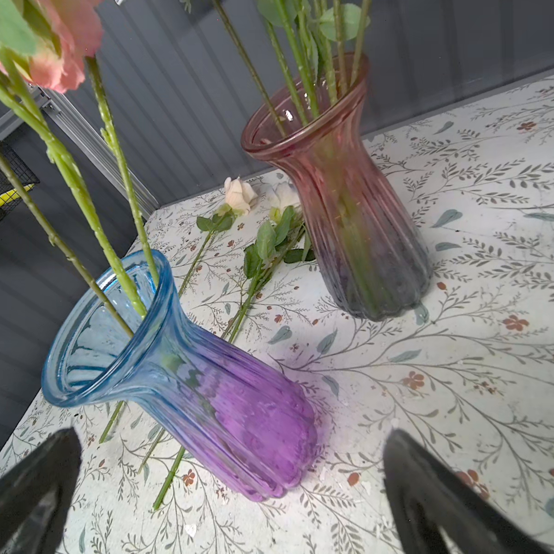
<question>Estimate how far the stem seen at [276, 112] sits to the left or right of the gripper tips. In centimetres, please. Use a full sentence.</question>
<answer>Laterally, the stem seen at [276, 112] lies away from the gripper tips by 4.1 cm right.</answer>
<question>For the dark reddish vase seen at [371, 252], what's the left/right correction for the gripper in centimetres? Use a full sentence.</question>
<answer>Measured left/right from the fingertips, the dark reddish vase sits 12.4 cm right.</answer>
<question>how far ahead along the gripper direction is the stem seen at [276, 112]
In centimetres, please. Use a full sentence.</question>
<answer>Projected onto the approach axis, the distance from the fingertips to the stem seen at [276, 112] comes to 22.3 cm.</answer>
<question>Would the hand remain short of the dark reddish vase following a 30 cm forward move along its axis? Write 1 for yes and 0 for no.</question>
<answer>0</answer>
